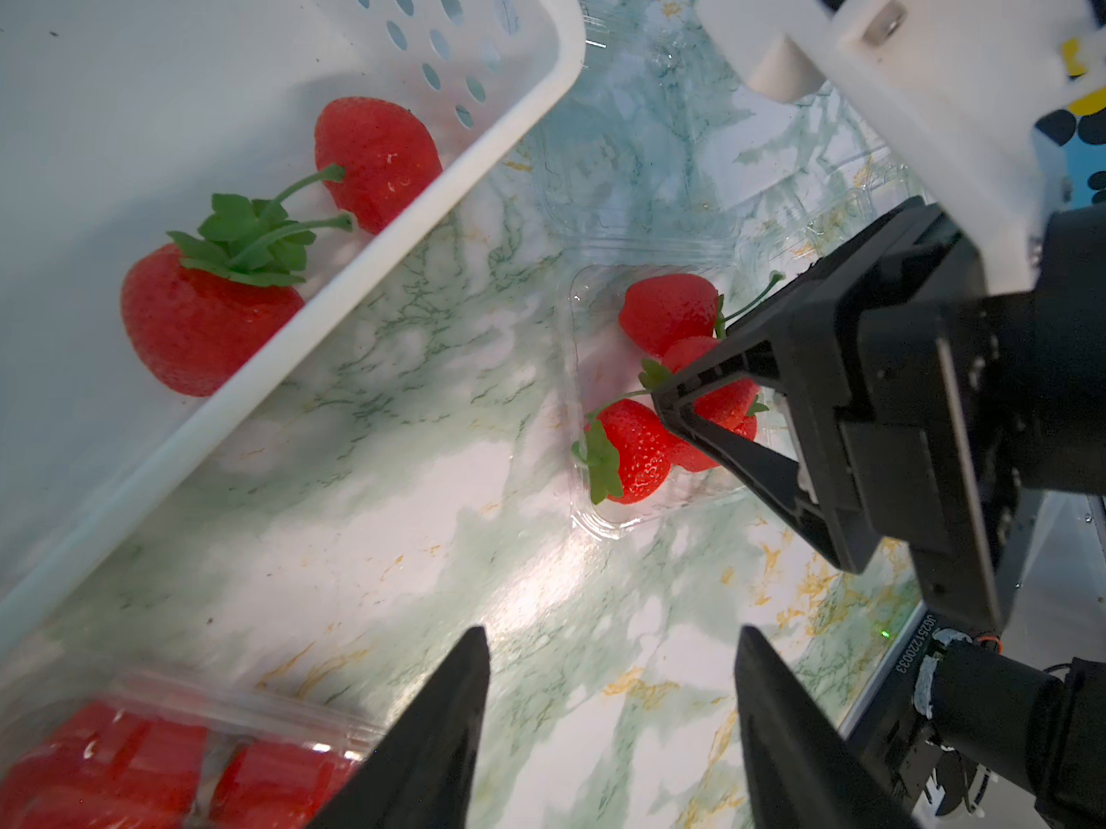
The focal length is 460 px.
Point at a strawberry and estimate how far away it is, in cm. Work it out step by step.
Location: (371, 136)
Endpoints: (330, 192), (410, 112)
Size in pixels = √((410 − 330)² + (192 − 112)²) = 113 px
True size ≈ 3.5 cm
Distance = focal length × true size ÷ size in pixels = 460 × 3.5 ÷ 113 = 14.2 cm
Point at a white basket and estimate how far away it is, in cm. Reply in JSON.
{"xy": [99, 110], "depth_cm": 13.4}
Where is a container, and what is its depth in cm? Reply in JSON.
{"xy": [104, 744], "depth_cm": 12.0}
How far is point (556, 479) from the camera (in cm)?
20.2
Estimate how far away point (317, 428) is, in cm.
16.0
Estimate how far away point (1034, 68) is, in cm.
7.8
